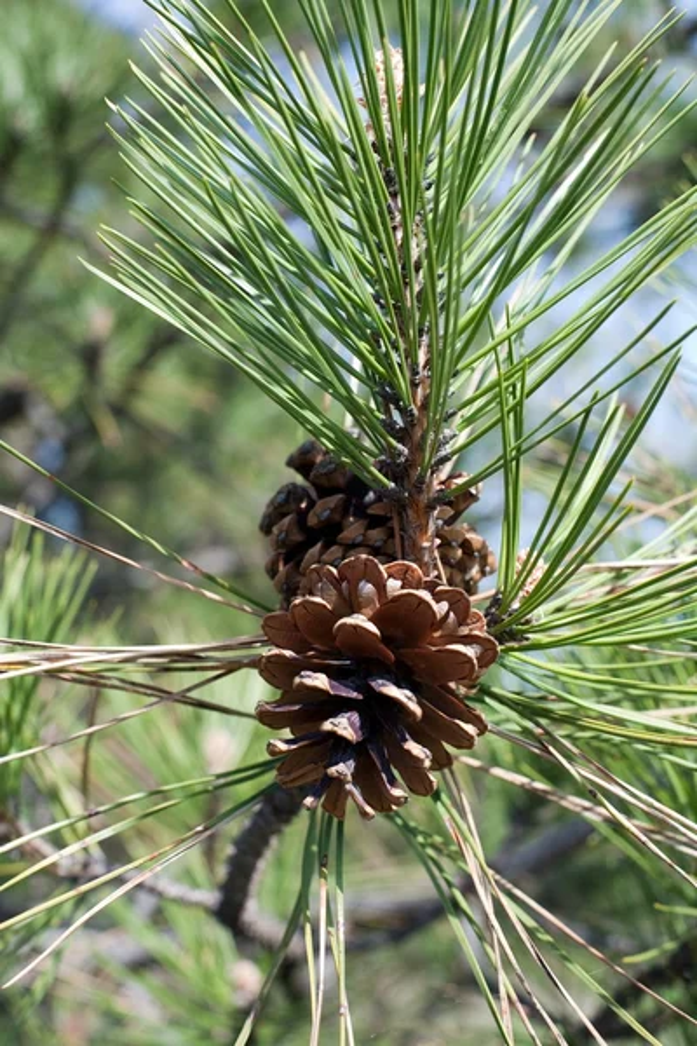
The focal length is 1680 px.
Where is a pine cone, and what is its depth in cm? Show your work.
Location: (372, 682)
Edge pixels: (333, 815), (410, 563)
Span in pixels = √((410 - 333)² + (815 - 563)²) = 264 px
Actual span ≈ 6.3 cm
Depth = focal length × actual span / span in pixels = 1680 × 6.3 / 264 = 40.1 cm
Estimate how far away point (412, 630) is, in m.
0.401
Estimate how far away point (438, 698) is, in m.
0.408
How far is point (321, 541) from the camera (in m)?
0.437
